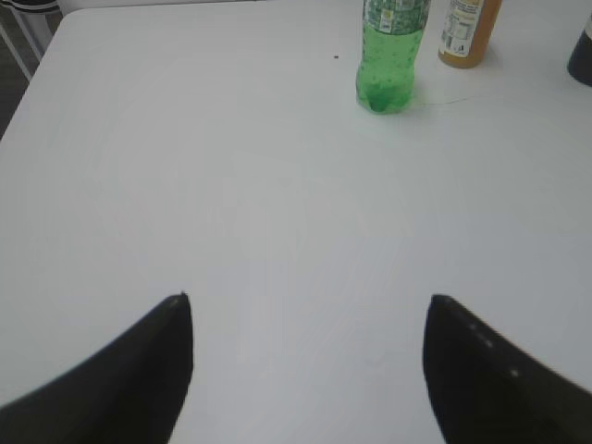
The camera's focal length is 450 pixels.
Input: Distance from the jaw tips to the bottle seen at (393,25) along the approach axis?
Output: about 0.354 m
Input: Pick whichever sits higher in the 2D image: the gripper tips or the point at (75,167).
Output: the point at (75,167)
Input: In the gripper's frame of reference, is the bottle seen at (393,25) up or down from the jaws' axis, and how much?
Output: up: 0.084 m
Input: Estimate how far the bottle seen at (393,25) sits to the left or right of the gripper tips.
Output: right: 0.083 m
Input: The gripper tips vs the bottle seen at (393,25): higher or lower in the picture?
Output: lower
